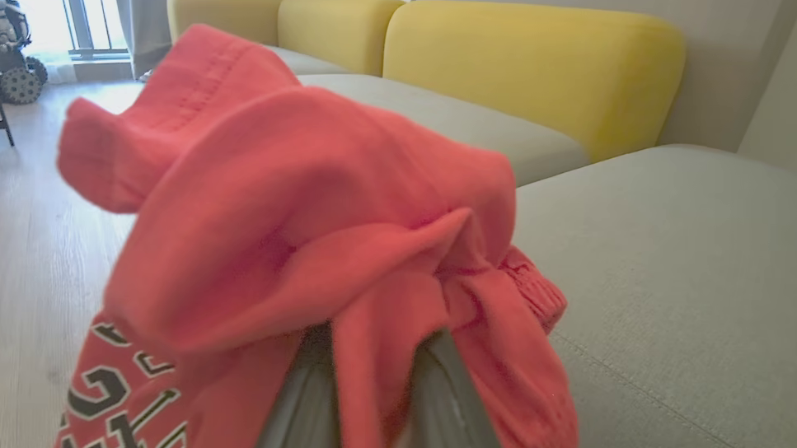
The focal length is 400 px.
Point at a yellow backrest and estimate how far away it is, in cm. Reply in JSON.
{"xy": [575, 69], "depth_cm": 112.2}
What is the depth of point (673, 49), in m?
1.059
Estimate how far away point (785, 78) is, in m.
1.074
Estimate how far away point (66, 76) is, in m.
2.695
